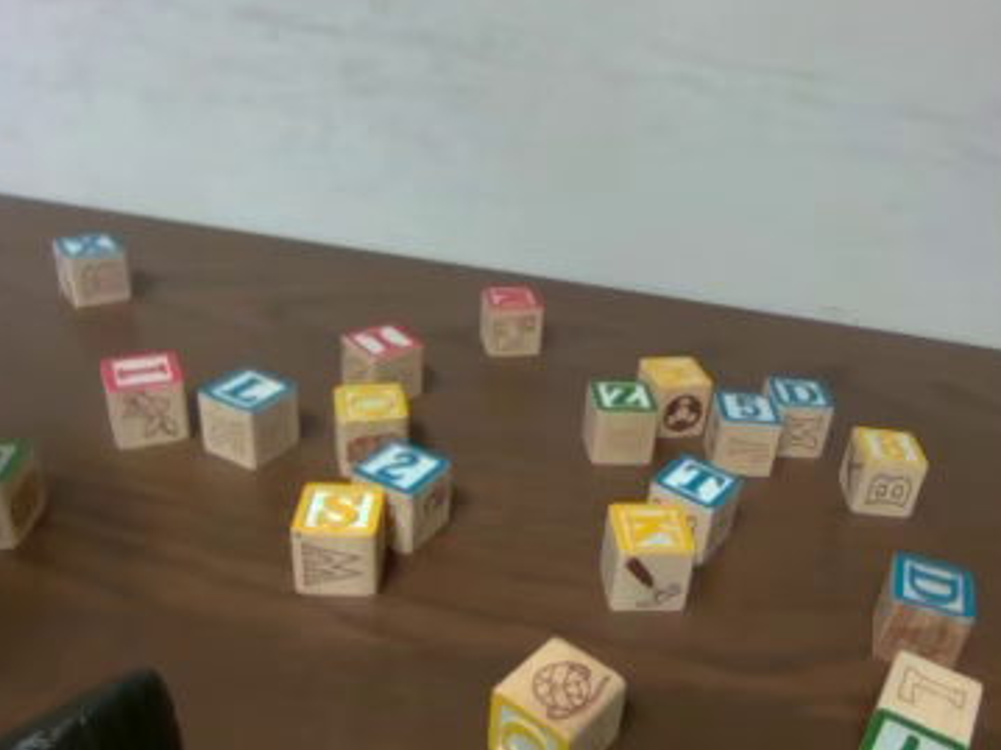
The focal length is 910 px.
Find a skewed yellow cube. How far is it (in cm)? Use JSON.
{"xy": [335, 533], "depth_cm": 32.2}
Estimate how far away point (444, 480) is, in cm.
36.5
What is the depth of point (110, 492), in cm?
37.1
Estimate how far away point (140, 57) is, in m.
0.569
